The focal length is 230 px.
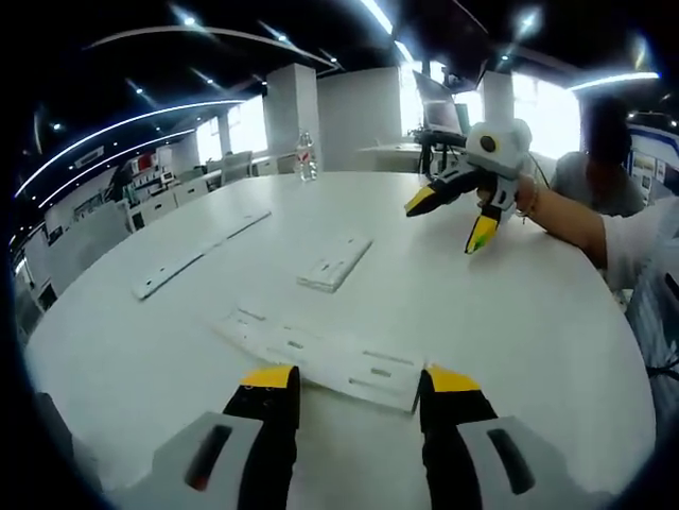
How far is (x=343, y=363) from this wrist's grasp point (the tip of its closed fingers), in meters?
0.020

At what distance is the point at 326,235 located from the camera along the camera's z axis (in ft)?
1.009

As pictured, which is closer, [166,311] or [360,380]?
[360,380]

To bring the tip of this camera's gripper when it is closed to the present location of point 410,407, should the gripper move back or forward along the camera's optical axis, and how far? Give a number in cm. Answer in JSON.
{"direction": "back", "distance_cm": 2.0}

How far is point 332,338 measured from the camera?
15.6 cm

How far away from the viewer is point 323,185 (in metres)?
0.613

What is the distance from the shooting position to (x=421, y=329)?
15.5 cm

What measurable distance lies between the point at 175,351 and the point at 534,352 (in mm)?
290

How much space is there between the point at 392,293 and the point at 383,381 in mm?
86

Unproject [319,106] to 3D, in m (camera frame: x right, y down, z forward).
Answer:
(-0.716, -3.296, 3.923)

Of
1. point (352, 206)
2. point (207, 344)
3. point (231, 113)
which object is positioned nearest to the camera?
point (207, 344)

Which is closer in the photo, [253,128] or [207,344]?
[207,344]

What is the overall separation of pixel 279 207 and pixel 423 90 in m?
0.658

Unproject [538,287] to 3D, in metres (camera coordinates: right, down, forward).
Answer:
(0.192, 0.027, 0.174)

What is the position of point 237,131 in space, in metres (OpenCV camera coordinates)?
(-2.925, -3.277, 4.391)

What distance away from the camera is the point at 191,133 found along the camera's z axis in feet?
15.012

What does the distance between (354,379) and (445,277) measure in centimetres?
13.3

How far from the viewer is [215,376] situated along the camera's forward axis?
123 millimetres

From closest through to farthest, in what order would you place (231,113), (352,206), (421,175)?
1. (352,206)
2. (421,175)
3. (231,113)

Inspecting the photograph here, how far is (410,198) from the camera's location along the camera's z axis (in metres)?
0.441

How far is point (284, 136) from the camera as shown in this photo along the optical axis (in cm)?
351.7

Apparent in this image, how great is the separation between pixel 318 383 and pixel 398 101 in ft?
14.947

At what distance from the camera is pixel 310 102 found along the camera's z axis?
11.004 ft

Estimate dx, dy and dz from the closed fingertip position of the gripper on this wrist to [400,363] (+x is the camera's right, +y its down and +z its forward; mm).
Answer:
(33, 15, 8)

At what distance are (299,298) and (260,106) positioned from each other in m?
5.616

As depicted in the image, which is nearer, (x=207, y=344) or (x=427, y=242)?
(x=207, y=344)

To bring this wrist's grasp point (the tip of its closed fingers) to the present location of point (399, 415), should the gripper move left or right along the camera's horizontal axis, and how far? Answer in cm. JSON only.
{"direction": "right", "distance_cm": 2.8}
